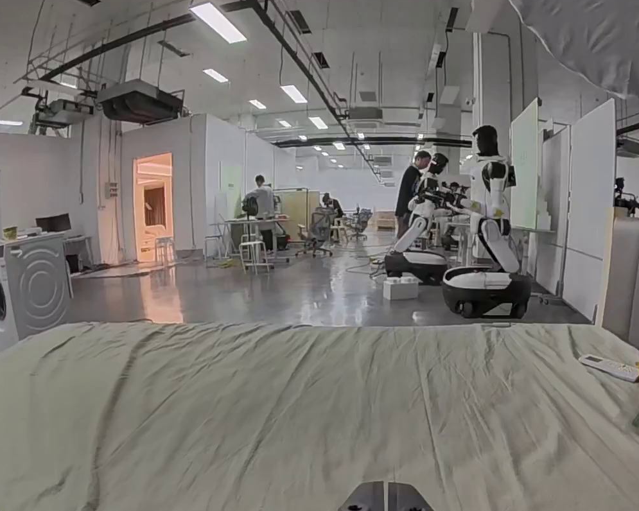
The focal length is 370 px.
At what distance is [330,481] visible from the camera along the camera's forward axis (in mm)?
388

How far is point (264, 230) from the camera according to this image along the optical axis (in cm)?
627.0

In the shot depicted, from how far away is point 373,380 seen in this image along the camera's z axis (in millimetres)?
670

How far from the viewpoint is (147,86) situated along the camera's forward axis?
20.246ft

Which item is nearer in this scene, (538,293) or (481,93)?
(538,293)

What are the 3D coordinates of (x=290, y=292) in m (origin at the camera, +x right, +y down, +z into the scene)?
(-0.334, 0.414, 4.177)

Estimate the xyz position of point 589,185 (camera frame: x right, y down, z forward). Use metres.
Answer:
(2.166, -0.694, 2.448)

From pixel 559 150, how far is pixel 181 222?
6.470 meters

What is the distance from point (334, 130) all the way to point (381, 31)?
2306mm

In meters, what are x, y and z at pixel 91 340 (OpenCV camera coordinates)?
(-0.741, 0.228, 1.019)

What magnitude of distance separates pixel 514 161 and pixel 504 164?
1.705 m

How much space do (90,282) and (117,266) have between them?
1167 millimetres

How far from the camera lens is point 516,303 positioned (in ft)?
8.535

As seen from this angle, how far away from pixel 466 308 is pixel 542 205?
5.376ft

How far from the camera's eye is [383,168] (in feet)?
23.536

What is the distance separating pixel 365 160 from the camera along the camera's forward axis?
7.242 meters

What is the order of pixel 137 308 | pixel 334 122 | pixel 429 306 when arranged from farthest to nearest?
pixel 334 122 > pixel 137 308 > pixel 429 306

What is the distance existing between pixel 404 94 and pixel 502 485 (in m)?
8.093

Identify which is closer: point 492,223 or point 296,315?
point 492,223

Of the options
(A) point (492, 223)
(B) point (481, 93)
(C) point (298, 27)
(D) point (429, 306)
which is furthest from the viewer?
(C) point (298, 27)

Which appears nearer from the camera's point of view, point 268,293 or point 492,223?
point 492,223

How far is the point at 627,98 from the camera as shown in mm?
854

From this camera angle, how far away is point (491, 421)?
48.3 centimetres
